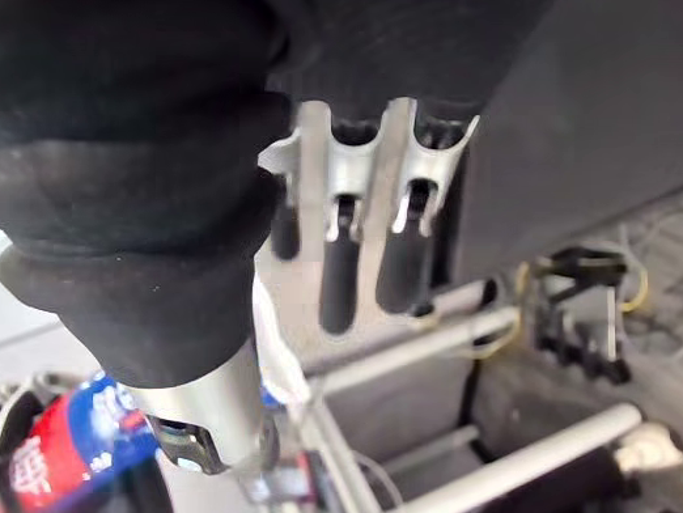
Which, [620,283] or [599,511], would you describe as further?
[599,511]

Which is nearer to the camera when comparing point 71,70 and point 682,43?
point 71,70

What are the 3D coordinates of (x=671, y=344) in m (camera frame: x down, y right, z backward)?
(0.169, 0.626, -0.773)

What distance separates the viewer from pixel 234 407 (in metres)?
0.115

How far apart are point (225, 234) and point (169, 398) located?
5.9 centimetres

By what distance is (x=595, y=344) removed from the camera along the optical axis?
87.8cm

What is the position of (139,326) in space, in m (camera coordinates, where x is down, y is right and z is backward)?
(0.013, -0.037, -0.069)

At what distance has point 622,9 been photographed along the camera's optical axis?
0.871 ft

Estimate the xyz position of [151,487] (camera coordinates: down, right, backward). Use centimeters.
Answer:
(10.7, -8.8, -17.1)

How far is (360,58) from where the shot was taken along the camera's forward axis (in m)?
0.063

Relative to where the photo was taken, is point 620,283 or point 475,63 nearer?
point 475,63

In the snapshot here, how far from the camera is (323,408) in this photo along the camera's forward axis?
953mm

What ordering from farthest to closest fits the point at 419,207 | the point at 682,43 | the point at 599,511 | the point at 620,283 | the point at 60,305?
the point at 599,511 → the point at 620,283 → the point at 682,43 → the point at 419,207 → the point at 60,305

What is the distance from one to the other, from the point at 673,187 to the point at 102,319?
517mm

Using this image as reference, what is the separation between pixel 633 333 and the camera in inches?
32.82

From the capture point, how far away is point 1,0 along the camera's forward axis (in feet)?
0.097

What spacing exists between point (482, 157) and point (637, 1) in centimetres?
13.3

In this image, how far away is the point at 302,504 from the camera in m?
1.040

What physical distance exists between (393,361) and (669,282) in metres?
0.591

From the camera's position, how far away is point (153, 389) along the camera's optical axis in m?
0.093

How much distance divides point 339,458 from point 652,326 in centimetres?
68.8

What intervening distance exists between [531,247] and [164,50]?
38.4cm

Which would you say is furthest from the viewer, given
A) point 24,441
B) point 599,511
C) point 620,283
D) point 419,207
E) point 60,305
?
point 599,511
